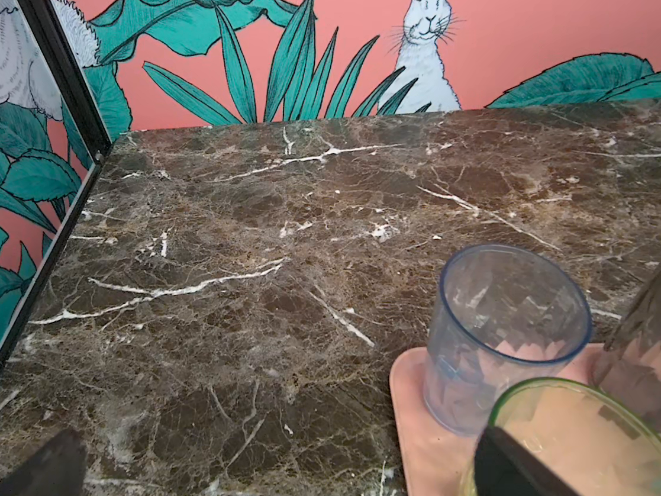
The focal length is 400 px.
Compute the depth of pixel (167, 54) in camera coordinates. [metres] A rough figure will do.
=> About 0.56 m
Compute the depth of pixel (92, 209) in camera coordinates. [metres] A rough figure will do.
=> About 0.51 m
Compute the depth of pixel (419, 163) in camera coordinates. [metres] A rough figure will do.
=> About 0.58 m
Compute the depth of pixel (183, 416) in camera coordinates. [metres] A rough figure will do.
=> About 0.35 m
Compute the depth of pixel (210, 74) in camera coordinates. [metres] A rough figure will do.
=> About 0.59 m
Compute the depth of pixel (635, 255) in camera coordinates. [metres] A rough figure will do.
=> About 0.48 m
